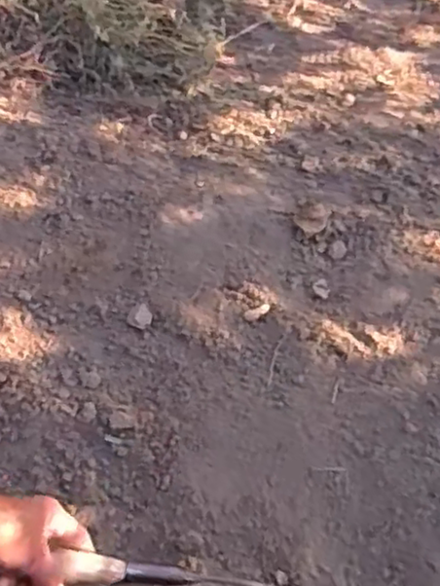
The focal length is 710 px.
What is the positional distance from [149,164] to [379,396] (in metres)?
0.57

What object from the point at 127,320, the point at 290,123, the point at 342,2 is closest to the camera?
the point at 127,320

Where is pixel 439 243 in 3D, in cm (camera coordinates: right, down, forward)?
(36.0, -8.2, 118.3)

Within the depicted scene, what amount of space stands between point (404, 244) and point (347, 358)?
10.78 inches

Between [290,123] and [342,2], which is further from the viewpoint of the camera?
[342,2]

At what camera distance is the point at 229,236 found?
113.8 cm

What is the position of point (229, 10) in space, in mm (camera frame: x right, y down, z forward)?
(23, -673, 1644)

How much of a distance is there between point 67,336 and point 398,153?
0.77m

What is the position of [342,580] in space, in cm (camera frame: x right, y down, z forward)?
(13.1, 31.0, 80.9)

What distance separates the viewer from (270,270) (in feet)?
3.62

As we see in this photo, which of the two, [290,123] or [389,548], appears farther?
[290,123]

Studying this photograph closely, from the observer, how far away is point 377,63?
1.65 m

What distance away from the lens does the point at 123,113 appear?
137.7 centimetres

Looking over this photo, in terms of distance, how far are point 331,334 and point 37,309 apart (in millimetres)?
419

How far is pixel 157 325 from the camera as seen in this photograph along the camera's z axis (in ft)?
3.26

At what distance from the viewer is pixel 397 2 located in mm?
1903

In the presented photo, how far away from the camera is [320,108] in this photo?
148.0 centimetres

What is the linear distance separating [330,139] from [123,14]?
1.738 feet

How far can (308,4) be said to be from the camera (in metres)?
1.83

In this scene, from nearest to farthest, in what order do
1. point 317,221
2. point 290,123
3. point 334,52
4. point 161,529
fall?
1. point 161,529
2. point 317,221
3. point 290,123
4. point 334,52

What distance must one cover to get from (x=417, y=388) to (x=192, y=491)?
1.103ft

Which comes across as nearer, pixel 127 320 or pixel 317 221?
pixel 127 320

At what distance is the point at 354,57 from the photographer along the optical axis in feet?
5.43
